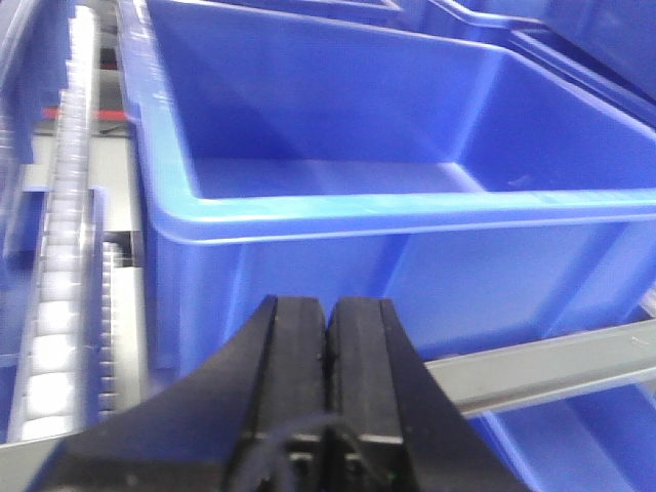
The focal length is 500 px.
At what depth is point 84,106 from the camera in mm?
623

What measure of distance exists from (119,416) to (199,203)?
0.567 ft

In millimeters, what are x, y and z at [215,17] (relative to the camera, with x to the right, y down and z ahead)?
(-99, -203, 498)

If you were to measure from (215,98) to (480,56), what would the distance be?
33.2cm

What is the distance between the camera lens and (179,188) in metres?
0.240

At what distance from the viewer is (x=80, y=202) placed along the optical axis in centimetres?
53.7

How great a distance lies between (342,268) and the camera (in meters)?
0.301

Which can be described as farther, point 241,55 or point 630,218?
point 241,55

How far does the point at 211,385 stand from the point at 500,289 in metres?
0.345

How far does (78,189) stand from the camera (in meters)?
0.551

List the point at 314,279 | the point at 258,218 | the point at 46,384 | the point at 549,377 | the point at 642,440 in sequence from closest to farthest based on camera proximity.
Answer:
the point at 258,218 → the point at 314,279 → the point at 46,384 → the point at 549,377 → the point at 642,440

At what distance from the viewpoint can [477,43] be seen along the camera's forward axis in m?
0.626

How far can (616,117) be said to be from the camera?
0.530 m

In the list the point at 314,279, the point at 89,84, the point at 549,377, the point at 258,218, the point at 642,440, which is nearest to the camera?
the point at 258,218

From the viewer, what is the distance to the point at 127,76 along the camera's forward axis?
331 millimetres

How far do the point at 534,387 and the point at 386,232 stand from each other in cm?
28.9

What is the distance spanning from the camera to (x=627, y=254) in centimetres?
41.5

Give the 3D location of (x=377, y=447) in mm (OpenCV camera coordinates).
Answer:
(9, 32, 73)

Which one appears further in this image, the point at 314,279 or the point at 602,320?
the point at 602,320

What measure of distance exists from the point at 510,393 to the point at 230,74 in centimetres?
41.7

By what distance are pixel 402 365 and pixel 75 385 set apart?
33.1 cm

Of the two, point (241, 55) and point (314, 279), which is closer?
point (314, 279)

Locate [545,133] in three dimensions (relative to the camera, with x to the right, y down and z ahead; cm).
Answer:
(27.2, -10.7, 60.3)
